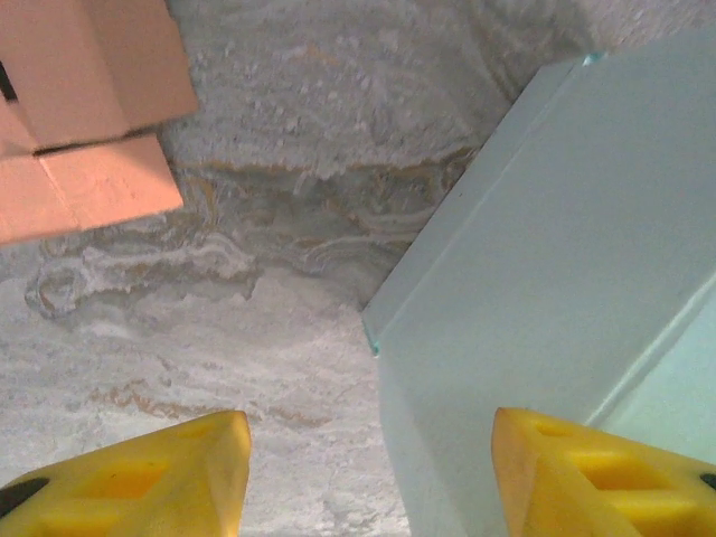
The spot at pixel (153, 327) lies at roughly 0.217 m from the camera.
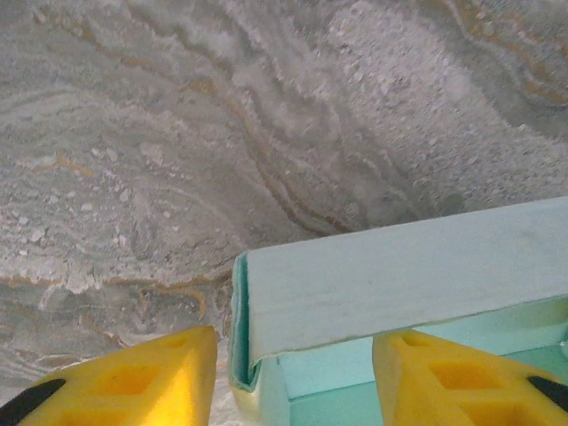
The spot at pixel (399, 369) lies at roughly 0.071 m from the camera.
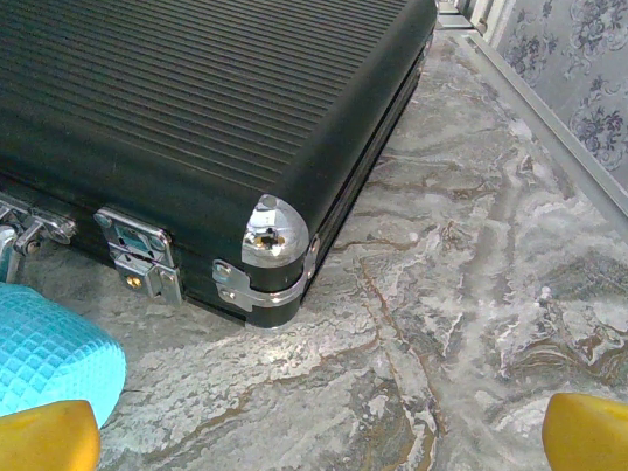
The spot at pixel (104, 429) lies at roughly 0.148 m from the camera.
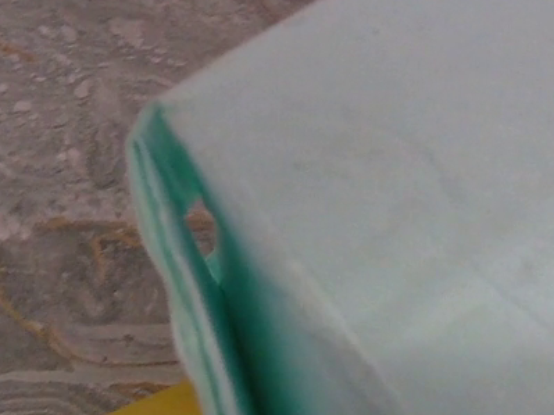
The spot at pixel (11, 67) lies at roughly 0.142 m from the camera.
